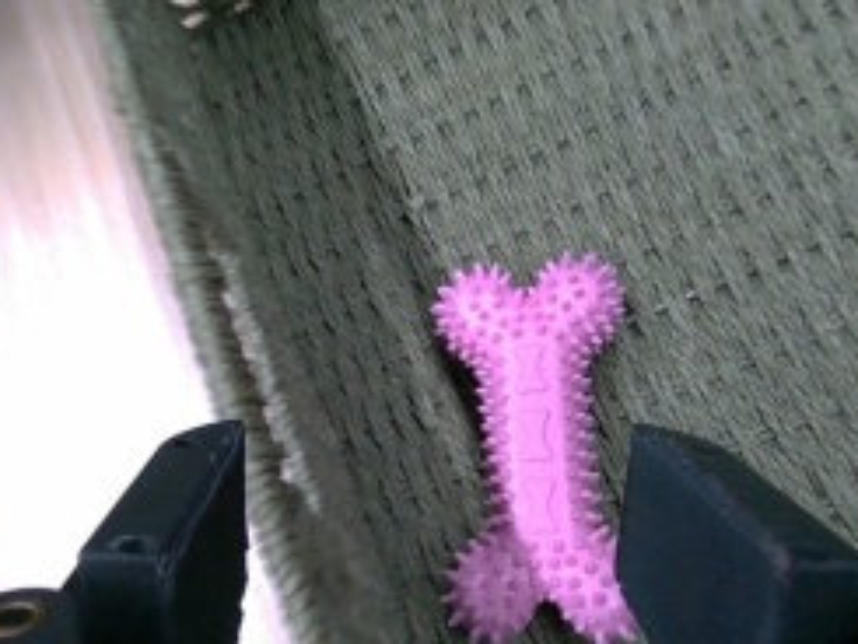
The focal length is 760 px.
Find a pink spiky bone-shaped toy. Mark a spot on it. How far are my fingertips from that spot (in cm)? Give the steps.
Where the fingertips would meet: at (419, 478), depth ≈ 11.2 cm
Pink spiky bone-shaped toy: at (527, 334), depth ≈ 23.0 cm
Forward = object depth − fingertip depth = 23.0 − 11.2 = 11.8 cm
Right of the fingertips ≈ 4.2 cm
Down from the fingertips ≈ -3.5 cm
Total distance = √(forward² + right² + down²) = √(11.8² + 4.2² + (-3.5)²) = 13.0 cm
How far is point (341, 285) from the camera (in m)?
0.278
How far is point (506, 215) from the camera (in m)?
0.271
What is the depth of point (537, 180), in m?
0.272
